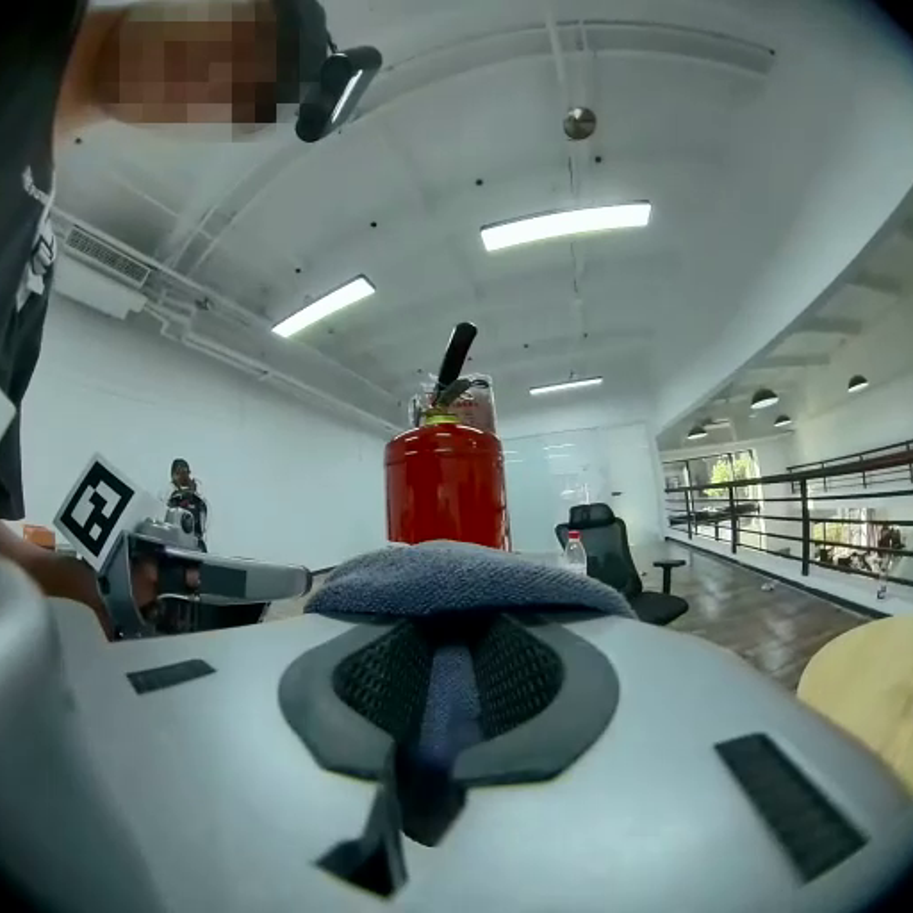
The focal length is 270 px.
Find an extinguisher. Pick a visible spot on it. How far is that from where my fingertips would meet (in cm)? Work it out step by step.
Where the fingertips would meet: pixel (441, 579), depth ~ 10.7 cm
Extinguisher: pixel (448, 480), depth ~ 22.5 cm
Forward = object depth - fingertip depth = 22.5 - 10.7 = 11.8 cm
Right of the fingertips ~ -0.1 cm
Down from the fingertips ~ -2.9 cm
Straight-line distance = sqrt(forward**2 + right**2 + down**2) = sqrt(11.8**2 + (-0.1)**2 + (-2.9)**2) = 12.2 cm
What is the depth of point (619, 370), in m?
4.888
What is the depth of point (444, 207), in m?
2.012
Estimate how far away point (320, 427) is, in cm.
430.6
